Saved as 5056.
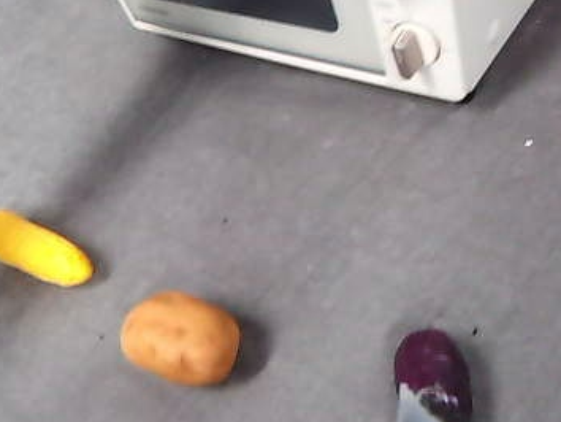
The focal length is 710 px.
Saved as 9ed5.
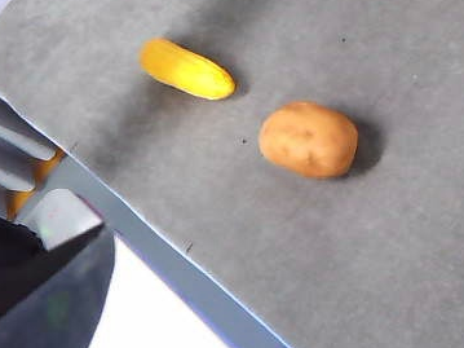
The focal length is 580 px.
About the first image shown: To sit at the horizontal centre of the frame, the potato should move right.
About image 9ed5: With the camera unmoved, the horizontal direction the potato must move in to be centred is left.
